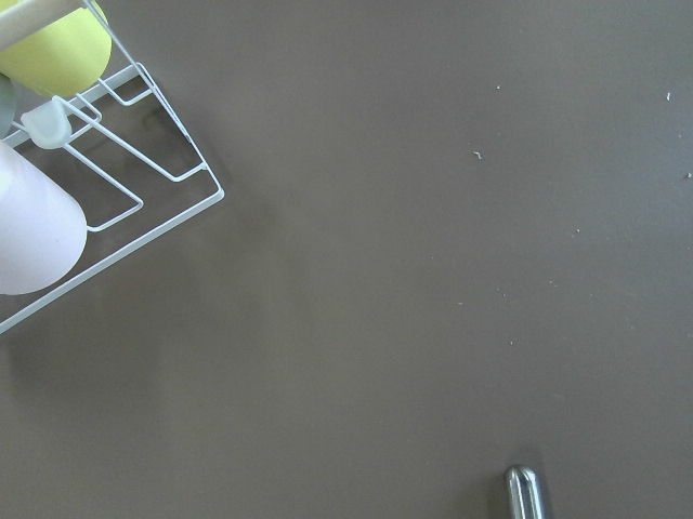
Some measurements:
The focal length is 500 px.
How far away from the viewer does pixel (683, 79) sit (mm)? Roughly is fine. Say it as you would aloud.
Four hundred thirty-three millimetres
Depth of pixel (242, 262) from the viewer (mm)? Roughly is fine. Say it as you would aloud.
Three hundred ninety-eight millimetres
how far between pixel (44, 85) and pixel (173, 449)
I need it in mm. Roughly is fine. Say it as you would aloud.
Two hundred sixty-five millimetres
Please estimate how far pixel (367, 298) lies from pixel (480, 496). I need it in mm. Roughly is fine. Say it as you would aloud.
One hundred sixty-nine millimetres
